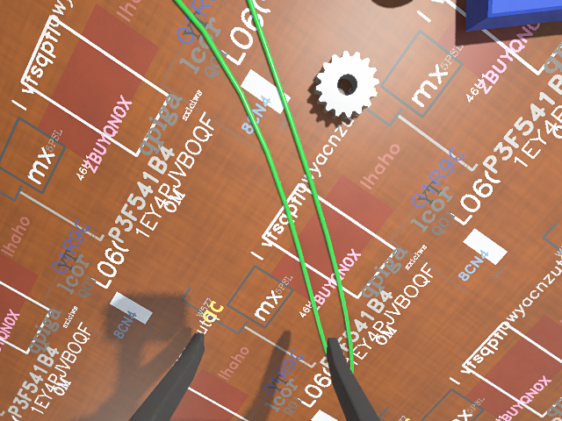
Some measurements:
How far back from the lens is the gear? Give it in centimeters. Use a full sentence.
The z-distance from the camera to the gear is 19.1 centimeters.
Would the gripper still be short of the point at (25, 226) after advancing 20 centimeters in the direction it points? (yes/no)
no
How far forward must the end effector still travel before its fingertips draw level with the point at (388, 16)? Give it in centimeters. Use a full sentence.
To be level with the point at (388, 16), the gripper must still advance 6.9 centimeters.
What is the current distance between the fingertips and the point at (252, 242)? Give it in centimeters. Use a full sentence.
The point at (252, 242) is located 8.3 centimeters from the end effector's fingertips.
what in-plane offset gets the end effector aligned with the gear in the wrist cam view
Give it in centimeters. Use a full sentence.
To line the gripper up with the gear, it should move 5.1 centimeters right and 15.5 centimeters up.
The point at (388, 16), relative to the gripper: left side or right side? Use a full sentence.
The side of the gripper that the point at (388, 16) is on is the right.
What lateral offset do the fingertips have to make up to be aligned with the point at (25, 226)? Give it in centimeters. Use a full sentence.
Seen from the wrist camera, the point at (25, 226) is offset from the fingertips by 19.0 centimeters left.
